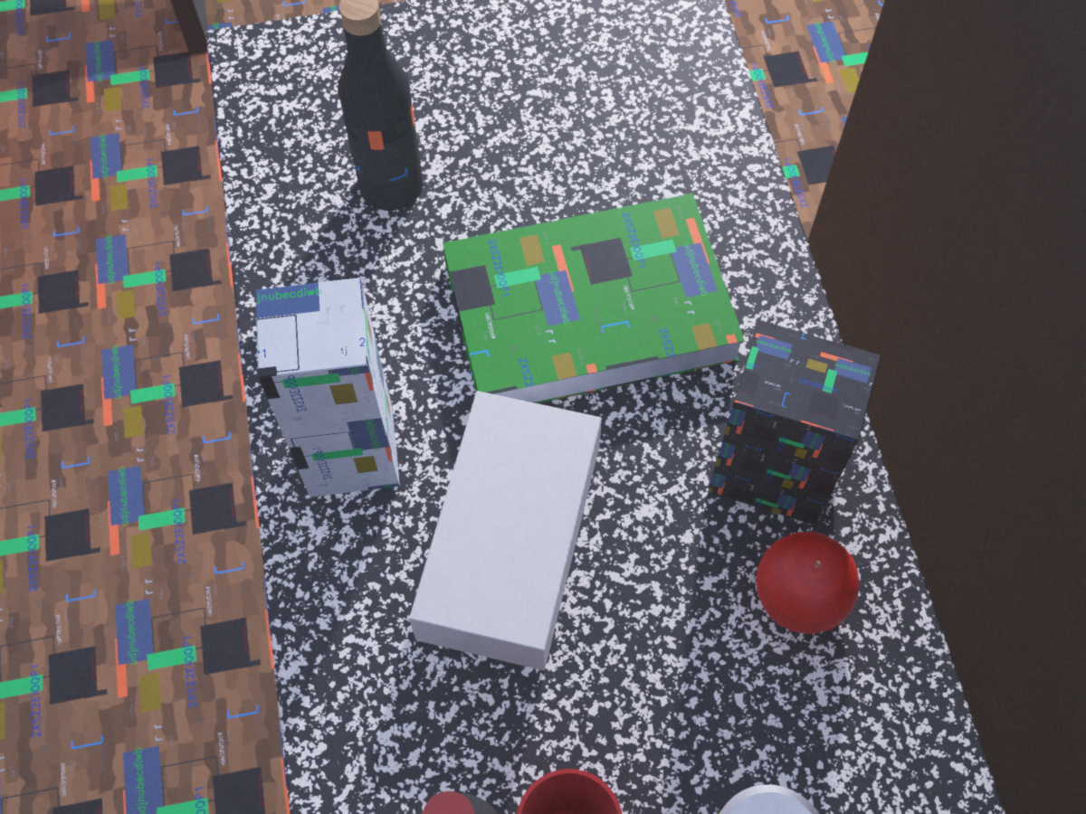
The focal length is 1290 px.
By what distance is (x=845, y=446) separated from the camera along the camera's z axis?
0.92 m

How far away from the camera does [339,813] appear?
95.5 cm

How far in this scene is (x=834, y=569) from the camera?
37.97 inches

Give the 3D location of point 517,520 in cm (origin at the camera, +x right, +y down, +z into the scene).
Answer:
(-2.0, 8.7, 99.6)

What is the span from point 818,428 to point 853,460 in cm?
18.4

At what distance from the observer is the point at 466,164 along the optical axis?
3.993 feet

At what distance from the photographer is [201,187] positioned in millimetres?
2273

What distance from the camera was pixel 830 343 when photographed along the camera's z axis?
0.94 m

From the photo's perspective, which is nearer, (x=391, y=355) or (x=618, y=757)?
(x=618, y=757)

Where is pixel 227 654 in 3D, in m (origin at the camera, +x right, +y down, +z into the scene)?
(-0.463, 0.363, 1.901)

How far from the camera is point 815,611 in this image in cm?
96.1

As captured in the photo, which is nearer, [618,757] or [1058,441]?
[618,757]

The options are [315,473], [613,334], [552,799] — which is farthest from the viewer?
[613,334]

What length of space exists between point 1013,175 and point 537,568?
626 millimetres

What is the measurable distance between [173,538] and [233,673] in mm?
239

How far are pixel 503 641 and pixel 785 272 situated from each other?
0.44 meters

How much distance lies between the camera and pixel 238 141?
4.035ft
